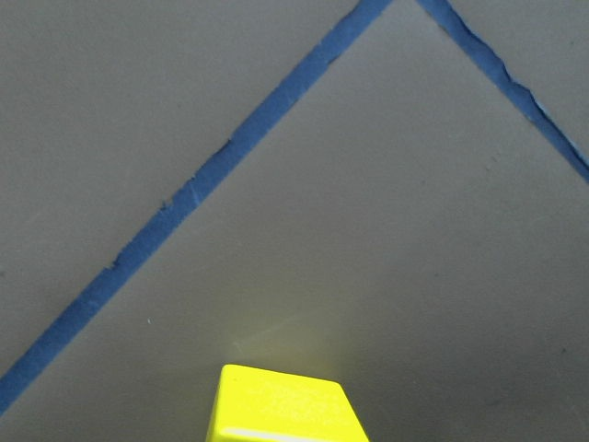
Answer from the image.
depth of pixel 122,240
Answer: About 166 millimeters
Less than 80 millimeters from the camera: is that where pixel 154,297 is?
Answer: No
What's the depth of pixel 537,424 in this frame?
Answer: About 191 millimeters
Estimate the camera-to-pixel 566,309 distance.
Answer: About 190 millimeters
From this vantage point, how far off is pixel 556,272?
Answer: About 188 millimeters
